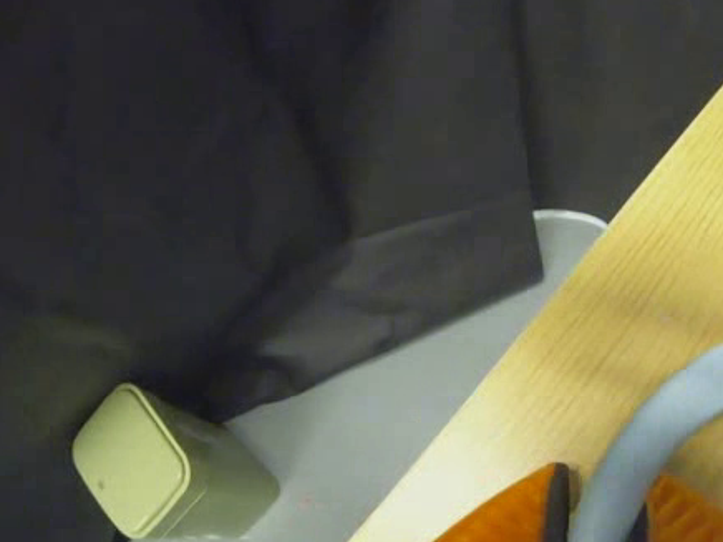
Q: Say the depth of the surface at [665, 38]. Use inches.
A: Its depth is about 18.2 in.
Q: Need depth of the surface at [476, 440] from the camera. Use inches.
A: Maybe 5.9 in.
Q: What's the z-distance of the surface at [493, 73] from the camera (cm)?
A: 56.8 cm or so.
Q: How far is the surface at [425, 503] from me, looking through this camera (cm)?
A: Approximately 14.6 cm.
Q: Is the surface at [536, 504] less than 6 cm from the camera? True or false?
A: False
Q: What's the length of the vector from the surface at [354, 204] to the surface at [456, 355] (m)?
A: Around 0.382 m.
